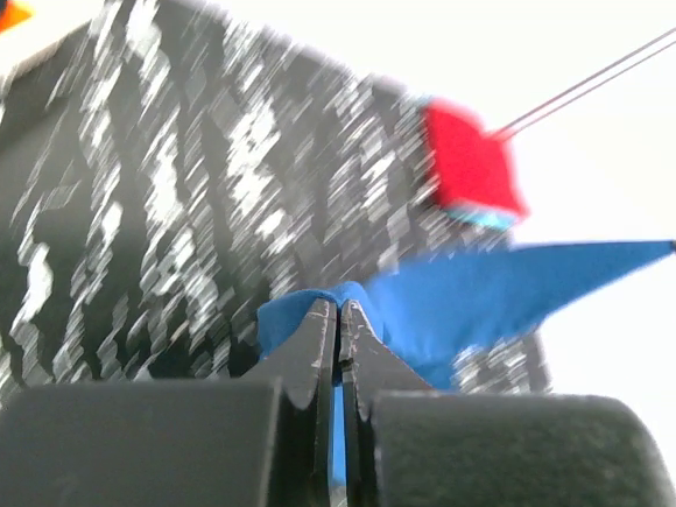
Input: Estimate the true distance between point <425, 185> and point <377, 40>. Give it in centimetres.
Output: 25.0 cm.
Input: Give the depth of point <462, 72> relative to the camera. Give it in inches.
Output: 32.9 in.
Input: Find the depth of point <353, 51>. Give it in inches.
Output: 29.6 in.
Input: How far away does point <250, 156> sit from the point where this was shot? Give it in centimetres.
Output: 55.3 cm.
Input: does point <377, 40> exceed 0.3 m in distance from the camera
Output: Yes.
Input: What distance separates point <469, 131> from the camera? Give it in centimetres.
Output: 84.5 cm.
